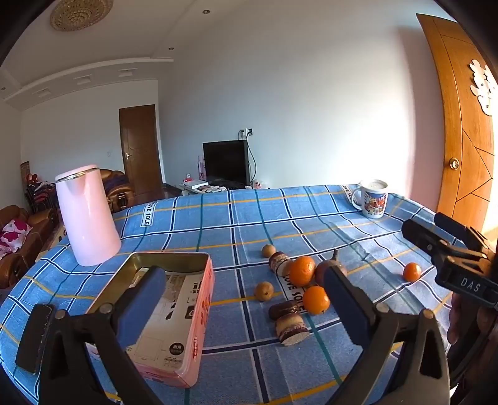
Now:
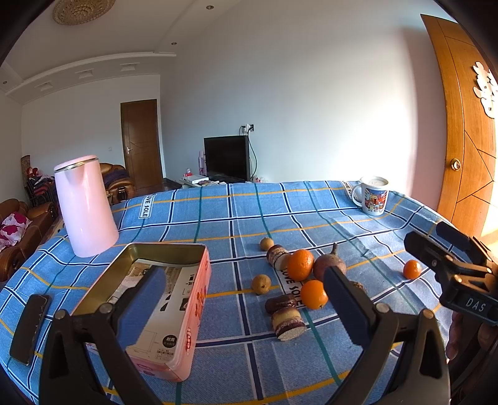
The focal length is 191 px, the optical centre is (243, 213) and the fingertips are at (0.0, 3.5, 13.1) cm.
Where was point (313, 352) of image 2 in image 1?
[316, 356]
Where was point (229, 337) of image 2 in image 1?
[234, 343]
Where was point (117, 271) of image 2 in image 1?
[122, 280]
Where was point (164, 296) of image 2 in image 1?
[168, 304]
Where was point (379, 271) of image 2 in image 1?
[379, 274]
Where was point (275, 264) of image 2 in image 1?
[277, 270]
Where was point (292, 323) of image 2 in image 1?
[295, 328]
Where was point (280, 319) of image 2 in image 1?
[284, 325]
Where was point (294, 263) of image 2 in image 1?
[296, 269]
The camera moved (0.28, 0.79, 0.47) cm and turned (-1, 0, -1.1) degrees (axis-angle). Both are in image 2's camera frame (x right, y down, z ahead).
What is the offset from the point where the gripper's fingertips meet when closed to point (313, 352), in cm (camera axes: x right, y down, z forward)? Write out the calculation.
In image 1: (316, 356)
Lens distortion: too large to triangulate
Estimated depth ≈ 15.2 cm
Right of the camera ≈ 7.4 cm
Down from the camera ≈ 14.8 cm
Offset = (right, down, depth) - fingertips = (7.4, 14.8, 15.2) - (0.0, 3.5, 13.1) = (7.4, 11.3, 2.1) cm
Is that point where the fingertips would close? no
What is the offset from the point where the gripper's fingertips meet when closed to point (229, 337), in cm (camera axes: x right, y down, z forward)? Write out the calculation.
In image 1: (234, 343)
Lens distortion: too large to triangulate
Estimated depth ≈ 18.0 cm
Right of the camera ≈ -1.6 cm
Down from the camera ≈ 13.9 cm
Offset = (right, down, depth) - fingertips = (-1.6, 13.9, 18.0) - (0.0, 3.5, 13.1) = (-1.6, 10.4, 4.9) cm
Is that point where the fingertips would close? no
